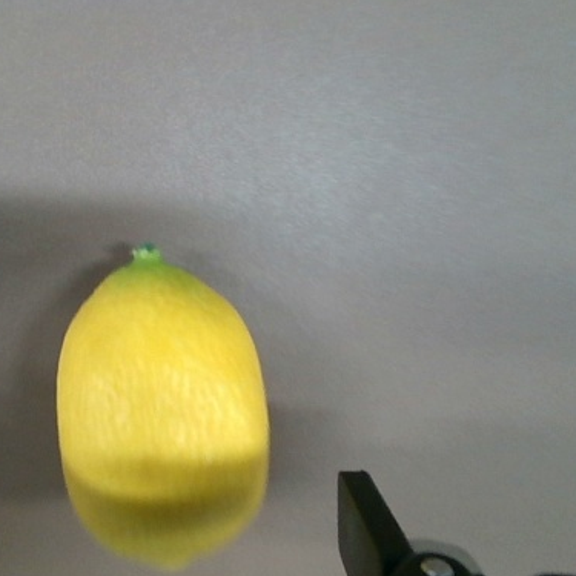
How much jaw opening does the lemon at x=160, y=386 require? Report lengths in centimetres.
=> 5.5 centimetres
